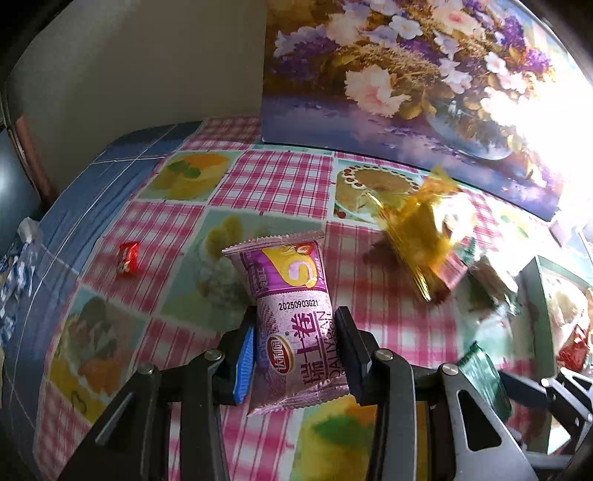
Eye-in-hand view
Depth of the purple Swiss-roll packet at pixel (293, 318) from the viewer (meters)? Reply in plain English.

I'd say 0.101 metres.

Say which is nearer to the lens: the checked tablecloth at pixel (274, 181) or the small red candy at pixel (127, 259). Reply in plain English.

It looks like the small red candy is nearer.

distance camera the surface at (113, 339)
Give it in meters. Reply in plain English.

It's about 0.137 metres away.

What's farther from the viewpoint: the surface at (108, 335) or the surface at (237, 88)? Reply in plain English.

I'd go with the surface at (237, 88).

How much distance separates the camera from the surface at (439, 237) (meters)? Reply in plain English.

Estimated at 0.126 metres.

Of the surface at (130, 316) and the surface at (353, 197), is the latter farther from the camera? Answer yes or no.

yes

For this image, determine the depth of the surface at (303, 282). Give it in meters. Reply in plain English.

The surface at (303, 282) sits about 0.113 metres away.

